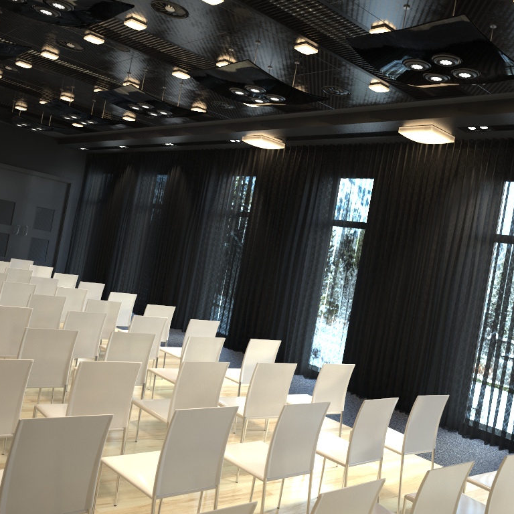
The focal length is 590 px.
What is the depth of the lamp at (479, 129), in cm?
685.9
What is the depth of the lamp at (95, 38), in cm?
646.4
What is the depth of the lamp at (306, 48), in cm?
564.2
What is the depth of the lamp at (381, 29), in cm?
497.0
